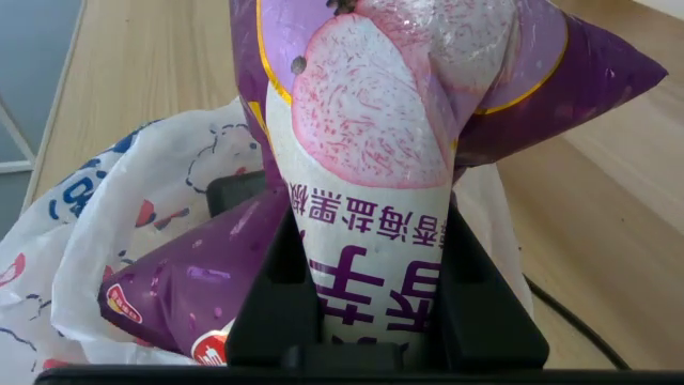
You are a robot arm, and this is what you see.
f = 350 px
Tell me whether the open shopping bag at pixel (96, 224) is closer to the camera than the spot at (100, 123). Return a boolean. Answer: True
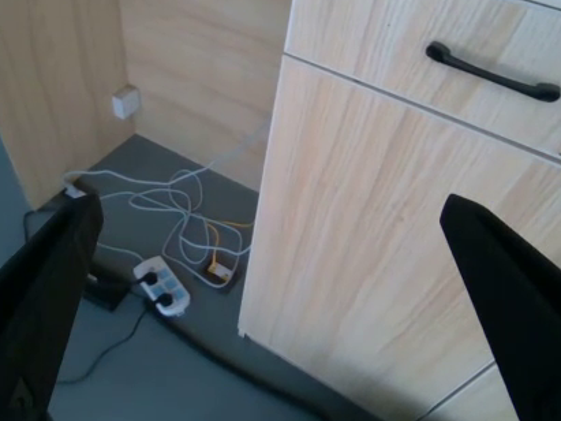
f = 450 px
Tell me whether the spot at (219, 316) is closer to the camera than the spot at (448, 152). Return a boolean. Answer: False
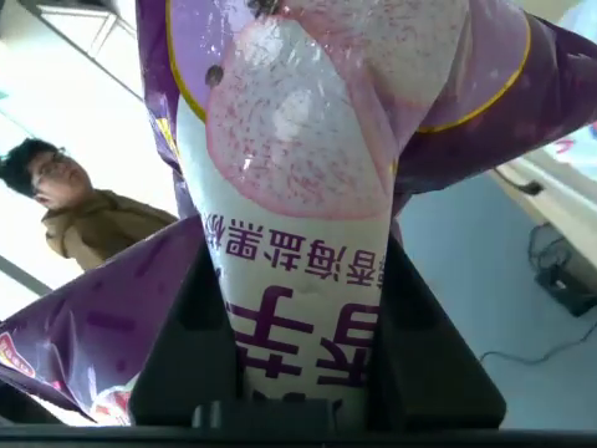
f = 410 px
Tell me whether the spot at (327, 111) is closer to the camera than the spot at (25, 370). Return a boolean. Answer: True
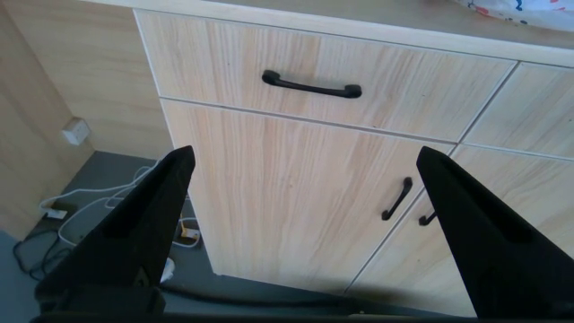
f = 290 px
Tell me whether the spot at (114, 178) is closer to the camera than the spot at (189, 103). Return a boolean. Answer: False
